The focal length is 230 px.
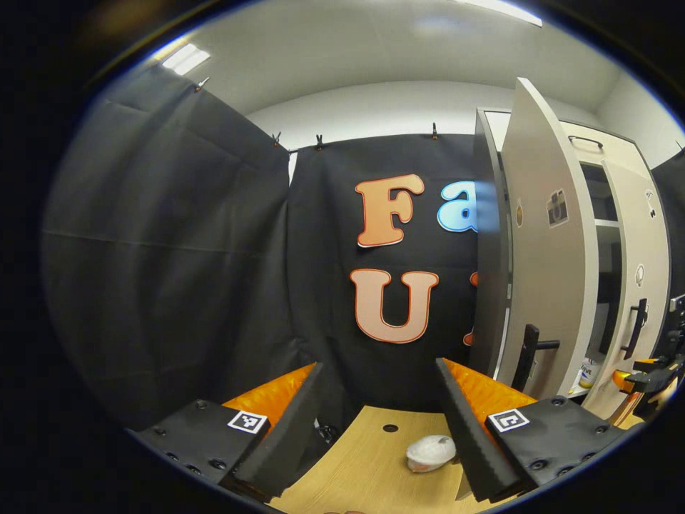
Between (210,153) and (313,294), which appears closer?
(210,153)

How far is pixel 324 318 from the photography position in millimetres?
851

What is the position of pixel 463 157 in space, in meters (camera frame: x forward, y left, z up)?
(0.701, -0.442, 0.438)

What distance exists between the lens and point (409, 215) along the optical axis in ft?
2.452

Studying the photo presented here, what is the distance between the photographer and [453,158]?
2.350 ft

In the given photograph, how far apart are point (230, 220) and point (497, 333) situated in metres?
0.795

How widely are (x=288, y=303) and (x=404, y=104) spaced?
51.03 inches

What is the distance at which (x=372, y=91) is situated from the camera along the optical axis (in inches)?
43.29

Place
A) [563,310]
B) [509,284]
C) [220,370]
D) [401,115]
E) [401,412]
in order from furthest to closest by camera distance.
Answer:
[401,115], [401,412], [220,370], [509,284], [563,310]

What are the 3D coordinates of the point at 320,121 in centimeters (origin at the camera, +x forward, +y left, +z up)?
(111.5, 16.3, 89.0)

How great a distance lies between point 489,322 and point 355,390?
27.26 inches

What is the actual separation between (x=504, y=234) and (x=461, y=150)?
0.582m

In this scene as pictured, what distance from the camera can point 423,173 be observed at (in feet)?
2.475

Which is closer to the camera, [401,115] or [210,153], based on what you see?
[210,153]

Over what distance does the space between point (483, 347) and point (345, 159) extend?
891 millimetres

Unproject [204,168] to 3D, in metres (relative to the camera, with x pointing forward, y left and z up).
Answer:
(0.560, 0.438, 0.300)

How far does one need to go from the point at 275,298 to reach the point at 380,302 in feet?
1.284

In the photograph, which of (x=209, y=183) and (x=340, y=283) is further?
(x=340, y=283)

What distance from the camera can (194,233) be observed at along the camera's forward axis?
21.85 inches

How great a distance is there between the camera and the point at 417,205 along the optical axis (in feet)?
2.425

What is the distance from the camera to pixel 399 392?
753 millimetres

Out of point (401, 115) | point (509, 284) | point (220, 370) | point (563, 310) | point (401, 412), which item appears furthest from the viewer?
point (401, 115)

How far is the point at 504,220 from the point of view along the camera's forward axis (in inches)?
13.24
